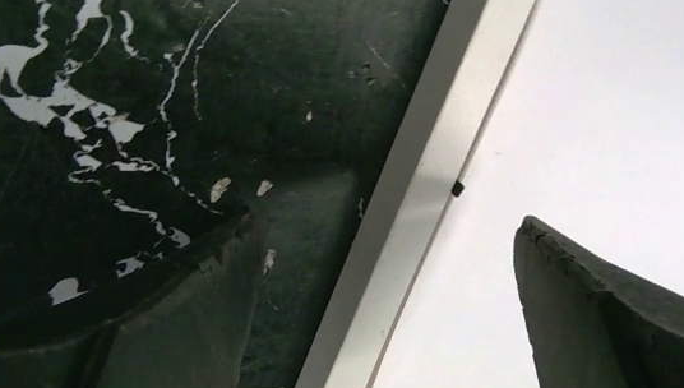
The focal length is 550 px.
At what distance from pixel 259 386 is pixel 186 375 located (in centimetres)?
8.7

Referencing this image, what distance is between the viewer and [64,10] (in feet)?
0.367

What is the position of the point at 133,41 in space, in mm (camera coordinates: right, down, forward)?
(-44, -33, 120)

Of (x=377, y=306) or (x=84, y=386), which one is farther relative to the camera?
(x=377, y=306)

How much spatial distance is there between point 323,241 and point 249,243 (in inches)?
1.27

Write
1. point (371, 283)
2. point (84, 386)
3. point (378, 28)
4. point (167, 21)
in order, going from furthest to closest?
point (371, 283)
point (378, 28)
point (167, 21)
point (84, 386)

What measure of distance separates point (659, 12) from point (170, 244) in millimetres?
159

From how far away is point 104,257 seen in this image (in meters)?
0.141

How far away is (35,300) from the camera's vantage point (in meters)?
0.139

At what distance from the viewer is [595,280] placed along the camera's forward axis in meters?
0.092

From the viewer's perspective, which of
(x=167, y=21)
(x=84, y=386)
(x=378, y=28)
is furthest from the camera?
(x=378, y=28)

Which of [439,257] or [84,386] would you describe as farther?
[439,257]

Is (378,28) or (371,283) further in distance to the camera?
(371,283)

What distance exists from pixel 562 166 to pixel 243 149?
0.103m

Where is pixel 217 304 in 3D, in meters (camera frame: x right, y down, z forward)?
(-0.025, 0.022, 0.115)

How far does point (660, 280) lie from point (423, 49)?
0.489 ft

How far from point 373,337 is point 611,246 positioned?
0.098 metres

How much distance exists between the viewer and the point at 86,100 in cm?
12.2

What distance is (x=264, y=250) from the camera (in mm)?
156

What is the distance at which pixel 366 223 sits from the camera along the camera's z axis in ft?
0.545

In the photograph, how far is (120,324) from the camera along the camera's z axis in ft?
0.256

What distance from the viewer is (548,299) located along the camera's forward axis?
0.112 meters

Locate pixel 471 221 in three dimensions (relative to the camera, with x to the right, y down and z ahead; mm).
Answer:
(41, 9, 173)
